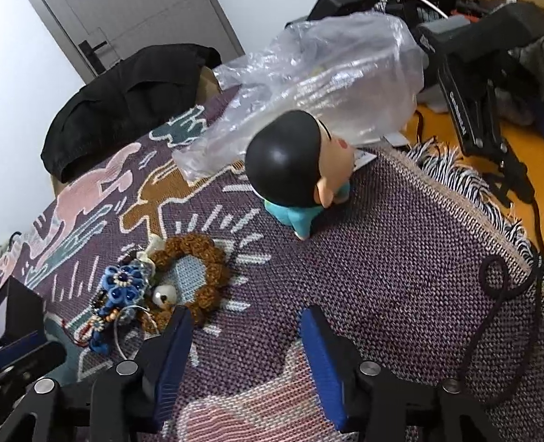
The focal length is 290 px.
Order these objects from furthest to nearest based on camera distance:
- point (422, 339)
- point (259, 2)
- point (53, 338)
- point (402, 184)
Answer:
point (259, 2) > point (53, 338) > point (402, 184) > point (422, 339)

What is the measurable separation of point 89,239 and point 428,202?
15.59 inches

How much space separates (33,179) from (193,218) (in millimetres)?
1773

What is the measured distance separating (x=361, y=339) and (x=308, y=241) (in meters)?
0.083

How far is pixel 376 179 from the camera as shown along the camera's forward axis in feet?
0.734

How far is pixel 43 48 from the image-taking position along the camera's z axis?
3.254ft

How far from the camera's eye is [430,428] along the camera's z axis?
0.190 ft

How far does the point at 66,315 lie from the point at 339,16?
17.61 inches

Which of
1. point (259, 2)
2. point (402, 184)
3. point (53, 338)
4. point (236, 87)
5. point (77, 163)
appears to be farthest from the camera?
point (259, 2)

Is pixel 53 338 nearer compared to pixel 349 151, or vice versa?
pixel 349 151

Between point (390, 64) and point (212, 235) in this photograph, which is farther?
point (212, 235)

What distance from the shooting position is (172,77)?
1.809 ft

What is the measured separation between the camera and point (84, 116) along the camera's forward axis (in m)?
0.555

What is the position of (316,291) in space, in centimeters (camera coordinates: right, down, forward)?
(2.9, 4.4, 17.8)

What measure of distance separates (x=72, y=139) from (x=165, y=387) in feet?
2.274

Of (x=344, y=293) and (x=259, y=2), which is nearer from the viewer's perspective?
(x=344, y=293)

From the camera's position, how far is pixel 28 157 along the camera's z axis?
1.255m

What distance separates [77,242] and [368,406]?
418mm

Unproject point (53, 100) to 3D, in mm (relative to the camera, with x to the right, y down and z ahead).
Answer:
(-1208, -720, 1185)

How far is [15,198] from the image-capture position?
131.2cm

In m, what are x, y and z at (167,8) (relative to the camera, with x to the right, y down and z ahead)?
(-0.542, -1.205, 1.214)

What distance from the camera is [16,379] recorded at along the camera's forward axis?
97 mm

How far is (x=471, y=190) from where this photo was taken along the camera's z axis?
167mm
